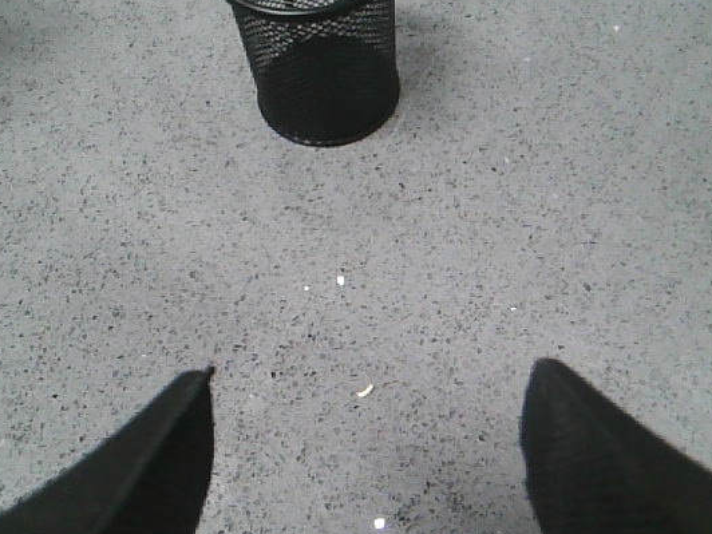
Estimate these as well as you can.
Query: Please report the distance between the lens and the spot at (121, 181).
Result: 359 mm
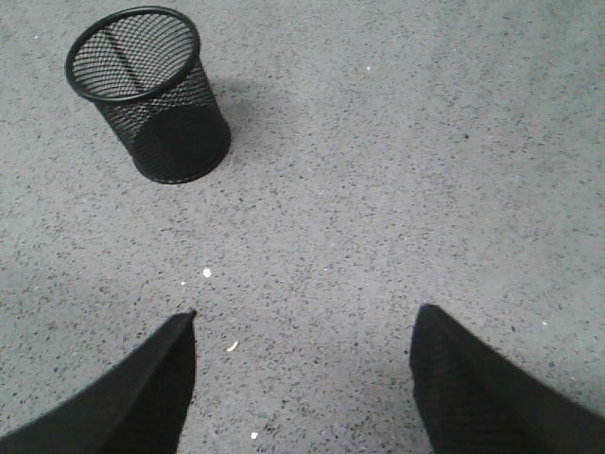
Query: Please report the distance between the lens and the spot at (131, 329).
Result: 309 mm
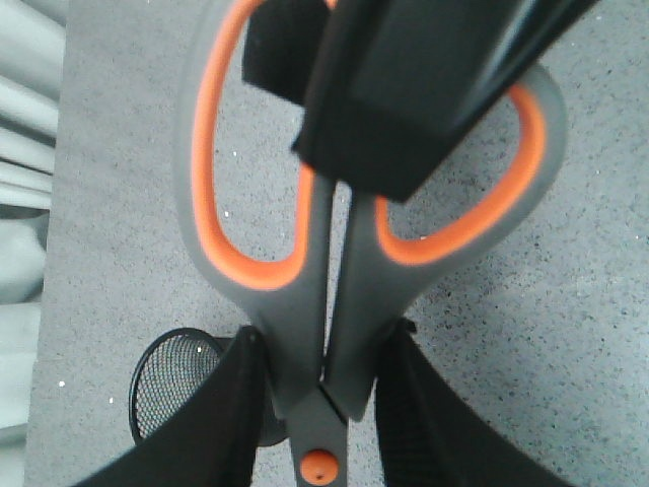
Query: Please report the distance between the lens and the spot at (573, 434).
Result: 301 mm
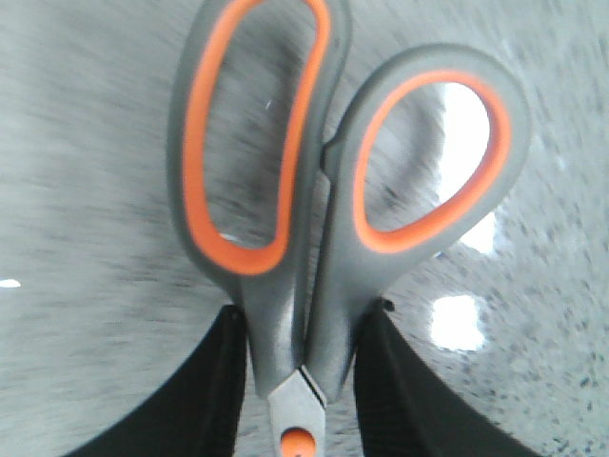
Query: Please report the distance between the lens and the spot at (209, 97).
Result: 109 mm
